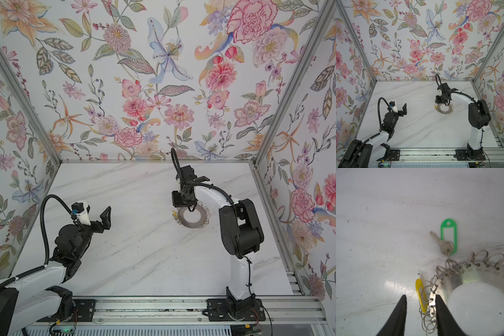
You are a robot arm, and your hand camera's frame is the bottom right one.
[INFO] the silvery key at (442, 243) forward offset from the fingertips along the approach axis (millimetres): 66
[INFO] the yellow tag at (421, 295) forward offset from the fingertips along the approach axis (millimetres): 40
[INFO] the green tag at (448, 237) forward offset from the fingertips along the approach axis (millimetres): 67
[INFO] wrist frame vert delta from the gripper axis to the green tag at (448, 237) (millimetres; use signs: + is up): +37
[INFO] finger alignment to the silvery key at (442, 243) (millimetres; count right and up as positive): +36, +29
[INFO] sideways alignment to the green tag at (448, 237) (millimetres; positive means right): +44
